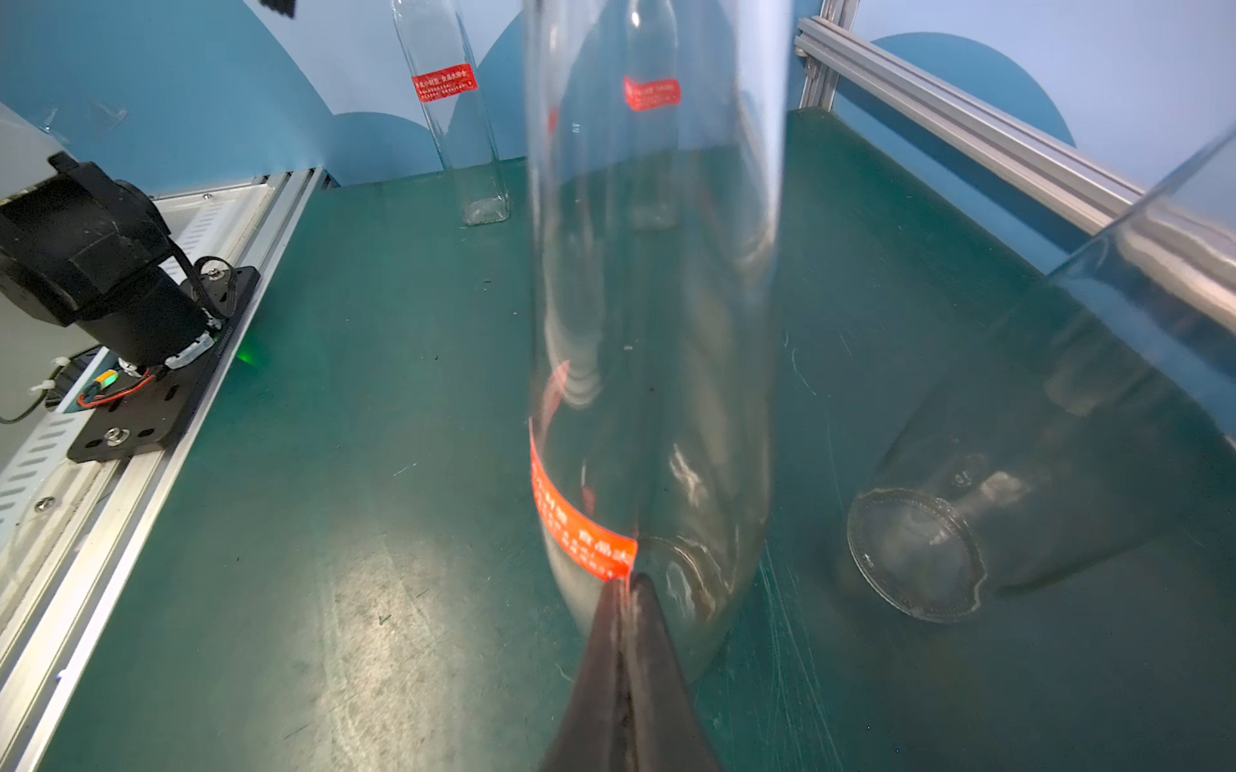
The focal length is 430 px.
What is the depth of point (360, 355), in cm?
38.2
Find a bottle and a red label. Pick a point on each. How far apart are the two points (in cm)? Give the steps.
Bottle: at (435, 46), depth ≈ 37.3 cm
Red label: at (444, 84), depth ≈ 39.2 cm
Difference in the image plane ≈ 2.0 cm
Depth difference = 39.2 - 37.3 = 1.9 cm
Straight-line distance = √(difference in the image plane² + depth difference²) = √(2.0² + 1.9²) = 2.8 cm
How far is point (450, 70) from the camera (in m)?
0.385
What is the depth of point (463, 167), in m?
0.451
